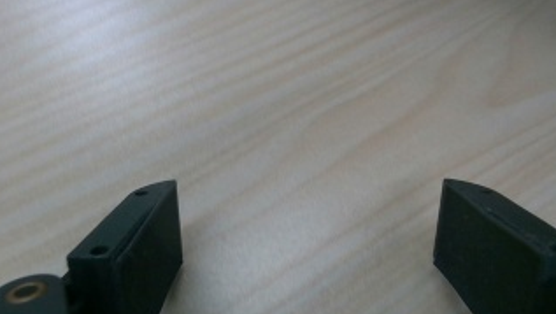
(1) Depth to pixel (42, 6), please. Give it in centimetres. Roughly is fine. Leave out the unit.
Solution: 16
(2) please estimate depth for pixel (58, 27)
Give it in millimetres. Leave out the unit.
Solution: 155
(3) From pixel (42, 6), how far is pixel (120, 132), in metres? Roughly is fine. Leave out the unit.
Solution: 0.08
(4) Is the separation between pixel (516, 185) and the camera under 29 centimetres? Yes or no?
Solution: yes
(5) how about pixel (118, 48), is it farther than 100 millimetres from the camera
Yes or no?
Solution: yes
